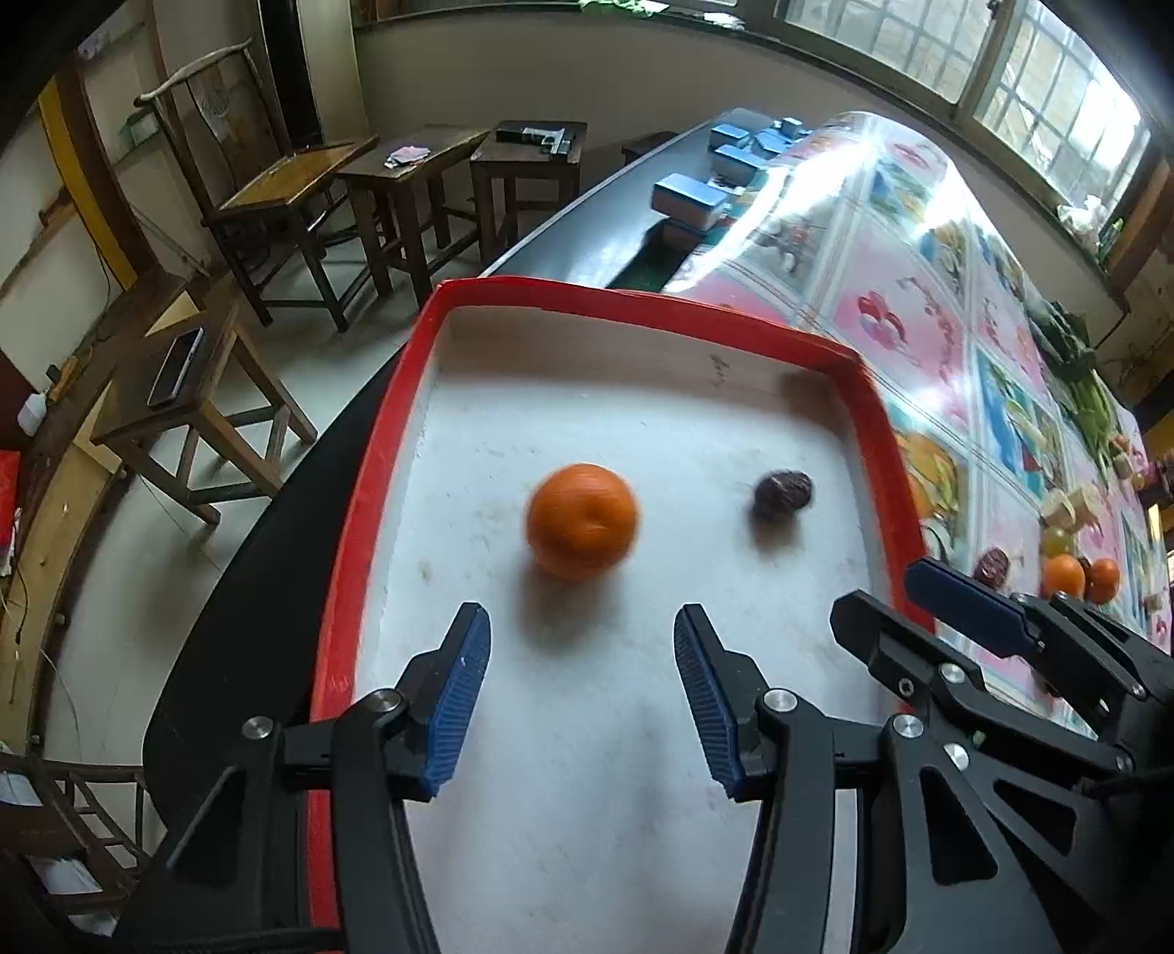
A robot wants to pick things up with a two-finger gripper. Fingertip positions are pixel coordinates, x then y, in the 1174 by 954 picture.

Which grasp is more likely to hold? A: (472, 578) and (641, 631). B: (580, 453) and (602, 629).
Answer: B

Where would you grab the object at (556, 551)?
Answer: [[497, 511], [658, 561]]

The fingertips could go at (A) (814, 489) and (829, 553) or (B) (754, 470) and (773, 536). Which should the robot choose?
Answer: B

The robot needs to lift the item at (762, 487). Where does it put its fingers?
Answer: [[770, 461], [787, 547]]

